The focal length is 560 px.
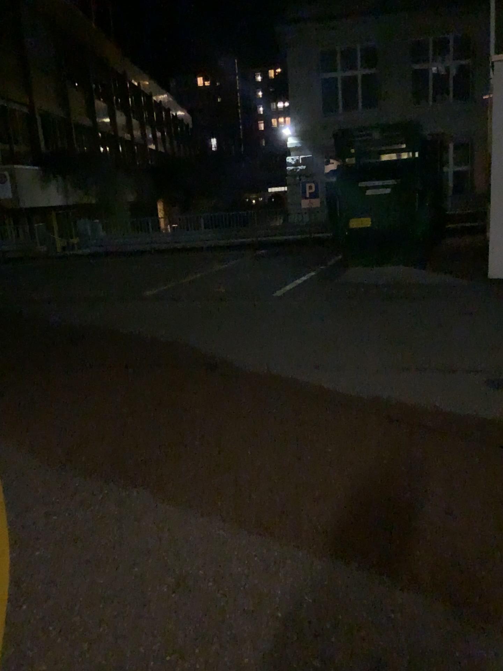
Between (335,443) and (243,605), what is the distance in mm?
1569

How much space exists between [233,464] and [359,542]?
41.0 inches

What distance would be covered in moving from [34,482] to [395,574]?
207cm

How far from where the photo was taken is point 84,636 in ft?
6.57

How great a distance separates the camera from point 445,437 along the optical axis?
352 centimetres

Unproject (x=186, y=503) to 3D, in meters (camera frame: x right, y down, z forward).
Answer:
(-0.33, 0.91, 2.90)

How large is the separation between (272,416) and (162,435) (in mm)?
799

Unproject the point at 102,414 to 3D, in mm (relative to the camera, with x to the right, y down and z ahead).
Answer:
(-1128, 654, 4254)

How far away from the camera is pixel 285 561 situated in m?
2.38

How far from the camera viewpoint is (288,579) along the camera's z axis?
226cm

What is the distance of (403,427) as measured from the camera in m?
3.74

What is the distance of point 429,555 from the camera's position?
92.2 inches

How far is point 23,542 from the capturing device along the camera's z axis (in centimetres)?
261

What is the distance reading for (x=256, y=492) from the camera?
2.96 metres

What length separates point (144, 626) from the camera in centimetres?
204

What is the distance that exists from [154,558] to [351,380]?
2.71 metres

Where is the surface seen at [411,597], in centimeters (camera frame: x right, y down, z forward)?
(60, 101, 210)
